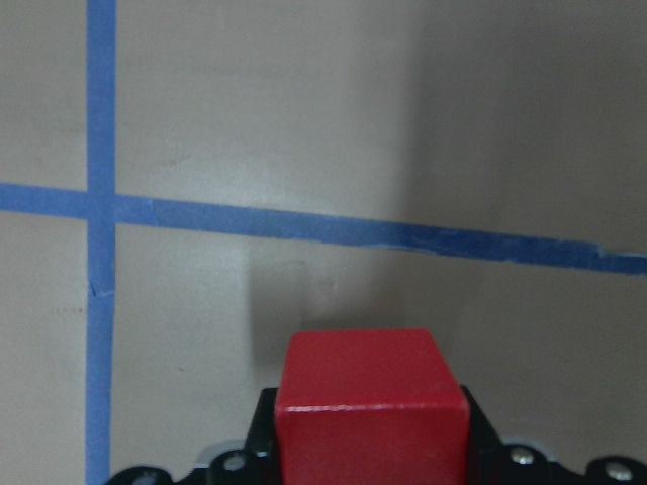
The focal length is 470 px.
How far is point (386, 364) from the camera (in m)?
0.141
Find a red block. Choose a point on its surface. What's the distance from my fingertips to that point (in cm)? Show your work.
Where the fingertips would meet: at (362, 412), depth: about 16.0 cm
Red block: at (371, 411), depth: about 12.0 cm
Forward = object depth - fingertip depth = 12.0 - 16.0 = -4.0 cm
Right of the fingertips: about -0.1 cm
Down from the fingertips: about -1.5 cm
Straight-line distance = sqrt(forward^2 + right^2 + down^2) = sqrt((-4.0)^2 + (-0.1)^2 + (-1.5)^2) = 4.3 cm
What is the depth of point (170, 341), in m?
0.173
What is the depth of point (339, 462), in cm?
12.3
